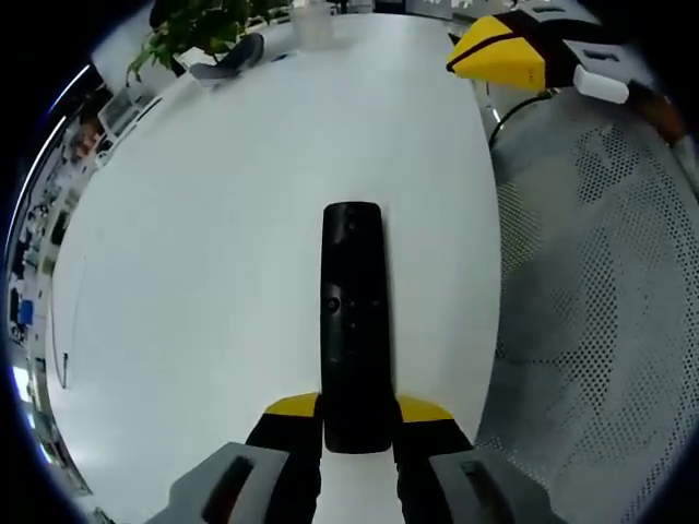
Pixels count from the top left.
Estimate the long black remote control's real width, not how big it looks in the image.
34 mm
Find the distance between the long black remote control and the camera.
114 mm
